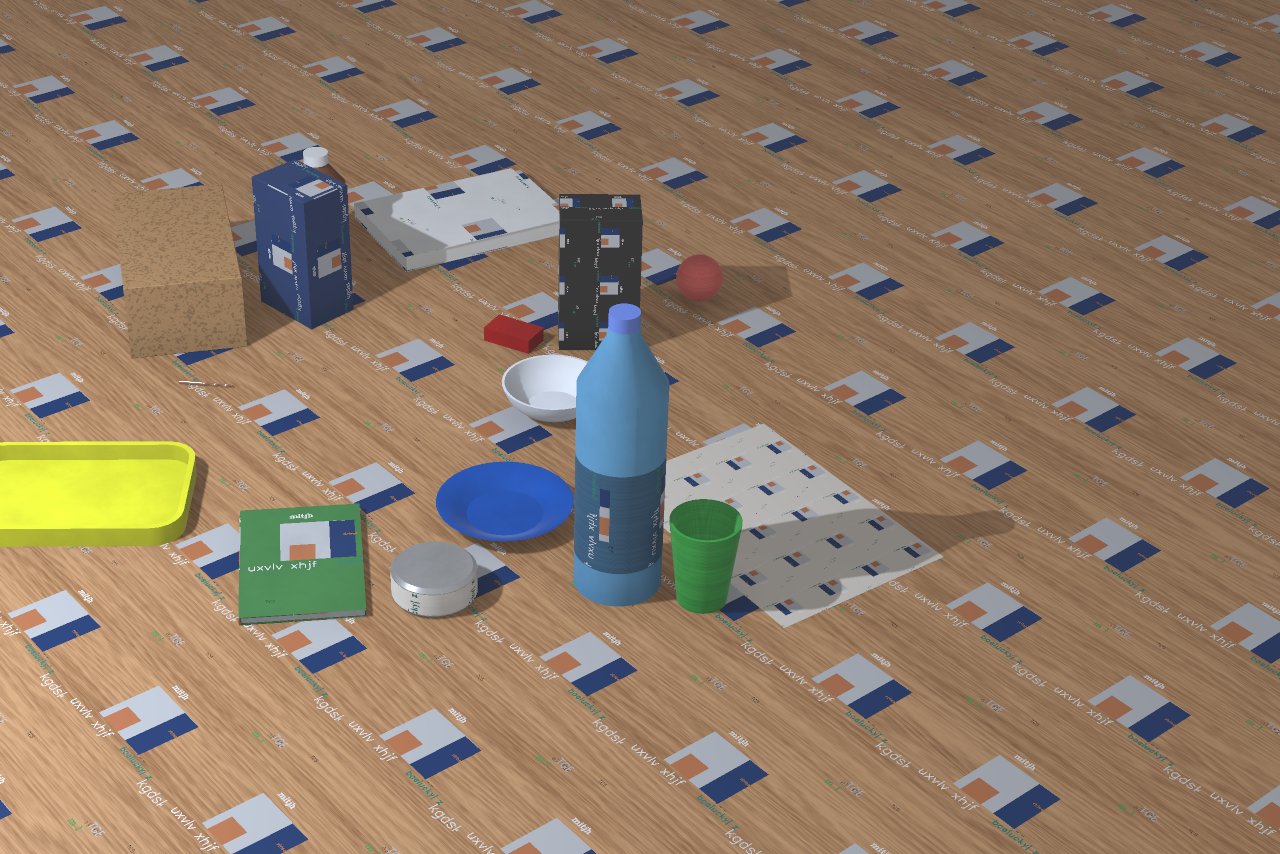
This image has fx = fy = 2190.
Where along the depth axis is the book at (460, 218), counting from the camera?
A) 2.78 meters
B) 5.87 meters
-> A) 2.78 meters
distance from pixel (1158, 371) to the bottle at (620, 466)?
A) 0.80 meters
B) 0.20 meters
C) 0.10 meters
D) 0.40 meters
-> A) 0.80 meters
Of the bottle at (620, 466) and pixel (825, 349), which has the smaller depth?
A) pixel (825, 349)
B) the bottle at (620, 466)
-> B) the bottle at (620, 466)
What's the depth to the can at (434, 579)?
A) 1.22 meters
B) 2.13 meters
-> B) 2.13 meters
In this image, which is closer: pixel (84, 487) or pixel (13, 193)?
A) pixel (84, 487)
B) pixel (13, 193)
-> A) pixel (84, 487)
